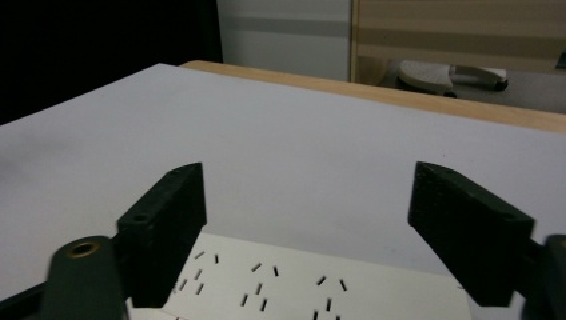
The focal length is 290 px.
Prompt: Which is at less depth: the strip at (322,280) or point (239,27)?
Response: strip at (322,280)

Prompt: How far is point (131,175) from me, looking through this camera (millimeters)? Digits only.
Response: 333

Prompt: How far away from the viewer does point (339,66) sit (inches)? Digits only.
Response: 60

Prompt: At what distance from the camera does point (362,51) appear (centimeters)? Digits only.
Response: 144

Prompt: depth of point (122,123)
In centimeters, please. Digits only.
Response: 45

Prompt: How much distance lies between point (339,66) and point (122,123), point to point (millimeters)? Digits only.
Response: 1289

